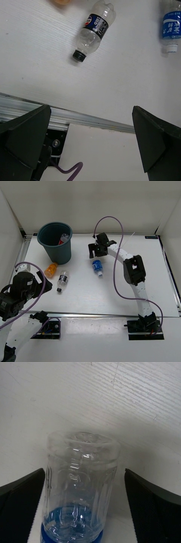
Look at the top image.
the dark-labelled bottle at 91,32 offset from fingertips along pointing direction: 24.2 cm
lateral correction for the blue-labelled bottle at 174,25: right 23.5 cm
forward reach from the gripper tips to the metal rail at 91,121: 12.4 cm
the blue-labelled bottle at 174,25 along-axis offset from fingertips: 34.5 cm
